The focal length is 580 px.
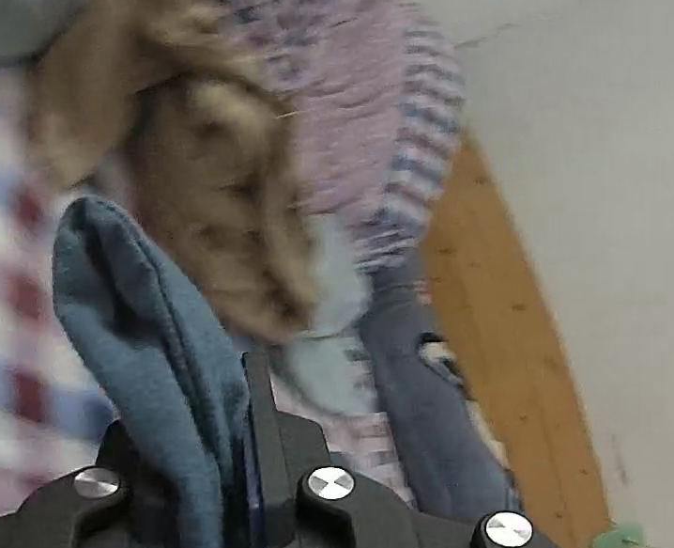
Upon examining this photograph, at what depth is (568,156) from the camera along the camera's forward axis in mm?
1491

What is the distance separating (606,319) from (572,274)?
145 millimetres

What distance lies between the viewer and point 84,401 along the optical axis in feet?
0.789

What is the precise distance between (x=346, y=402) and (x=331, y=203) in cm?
34.9

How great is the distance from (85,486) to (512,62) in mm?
1804

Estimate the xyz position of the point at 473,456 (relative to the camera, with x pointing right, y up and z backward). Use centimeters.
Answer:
(24.8, -31.6, -96.0)

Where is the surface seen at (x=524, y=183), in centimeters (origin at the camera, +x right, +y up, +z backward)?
(51.7, 23.0, -150.5)

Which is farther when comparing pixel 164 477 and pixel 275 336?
pixel 275 336

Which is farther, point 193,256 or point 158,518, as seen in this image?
point 193,256

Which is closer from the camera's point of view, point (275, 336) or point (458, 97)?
point (275, 336)

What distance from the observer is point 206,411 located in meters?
0.098

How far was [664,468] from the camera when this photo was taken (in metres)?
1.156

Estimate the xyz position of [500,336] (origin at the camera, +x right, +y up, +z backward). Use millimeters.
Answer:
(395, -152, -1339)

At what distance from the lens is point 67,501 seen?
0.073 meters

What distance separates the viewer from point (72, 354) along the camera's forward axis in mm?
246

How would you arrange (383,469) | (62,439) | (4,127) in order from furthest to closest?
(383,469), (4,127), (62,439)

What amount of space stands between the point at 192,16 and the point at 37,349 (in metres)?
0.244

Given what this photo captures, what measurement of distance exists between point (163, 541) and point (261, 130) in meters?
0.350

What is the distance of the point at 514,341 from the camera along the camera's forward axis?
4.350ft

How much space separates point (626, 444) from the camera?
1205 mm

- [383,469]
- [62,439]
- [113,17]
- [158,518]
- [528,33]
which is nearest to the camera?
[158,518]

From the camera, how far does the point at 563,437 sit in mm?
1216

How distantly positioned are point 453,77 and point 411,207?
0.278 metres
